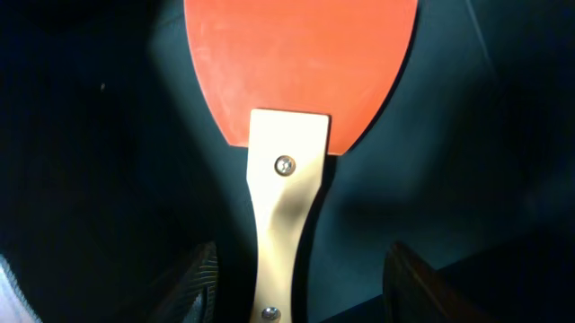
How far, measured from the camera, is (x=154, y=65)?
0.452 feet

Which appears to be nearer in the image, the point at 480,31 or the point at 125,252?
the point at 125,252

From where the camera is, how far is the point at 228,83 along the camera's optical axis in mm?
106

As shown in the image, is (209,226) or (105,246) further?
(209,226)

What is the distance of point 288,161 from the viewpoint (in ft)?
0.361

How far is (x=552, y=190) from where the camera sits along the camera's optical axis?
131 mm

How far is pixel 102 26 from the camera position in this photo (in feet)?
0.432

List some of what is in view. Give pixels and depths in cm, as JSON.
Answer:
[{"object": "orange paddle", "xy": [301, 72], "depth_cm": 10.4}]

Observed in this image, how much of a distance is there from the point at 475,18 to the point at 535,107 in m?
0.049

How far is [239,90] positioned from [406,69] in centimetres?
8.7

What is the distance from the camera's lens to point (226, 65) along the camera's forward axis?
0.345ft

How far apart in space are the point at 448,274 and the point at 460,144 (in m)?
0.070

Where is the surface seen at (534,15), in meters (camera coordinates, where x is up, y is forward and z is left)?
(0.053, 0.105, -0.091)

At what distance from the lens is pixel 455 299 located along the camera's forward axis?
0.208ft

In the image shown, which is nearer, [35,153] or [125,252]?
[35,153]

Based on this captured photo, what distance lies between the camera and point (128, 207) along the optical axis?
12.8cm

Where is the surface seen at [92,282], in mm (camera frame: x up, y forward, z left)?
(-41, 96, 64)

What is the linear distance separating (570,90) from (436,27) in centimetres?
6.0
